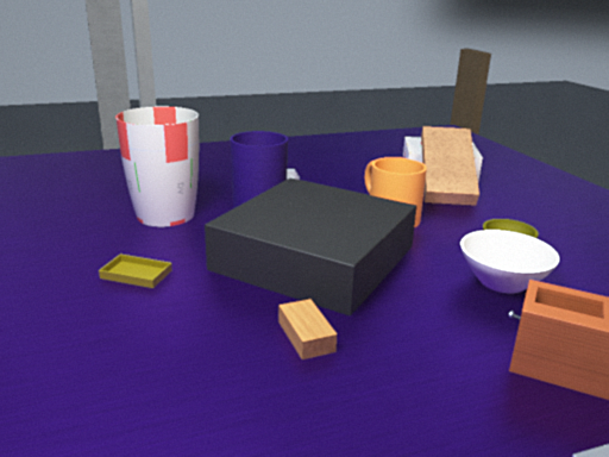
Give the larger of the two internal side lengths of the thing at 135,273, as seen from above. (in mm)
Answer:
60 mm
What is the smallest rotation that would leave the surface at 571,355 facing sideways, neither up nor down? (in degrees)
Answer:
0 degrees
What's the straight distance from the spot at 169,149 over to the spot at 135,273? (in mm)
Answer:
158 mm
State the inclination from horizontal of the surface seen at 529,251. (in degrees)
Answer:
60 degrees
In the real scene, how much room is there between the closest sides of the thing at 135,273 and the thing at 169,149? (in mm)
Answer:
95 mm
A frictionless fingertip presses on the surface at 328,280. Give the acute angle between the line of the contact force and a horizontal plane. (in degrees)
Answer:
0 degrees
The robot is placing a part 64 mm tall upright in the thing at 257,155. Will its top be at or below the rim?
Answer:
yep
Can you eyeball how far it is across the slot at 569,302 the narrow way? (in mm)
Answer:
28 mm
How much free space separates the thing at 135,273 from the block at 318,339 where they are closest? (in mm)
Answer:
144 mm
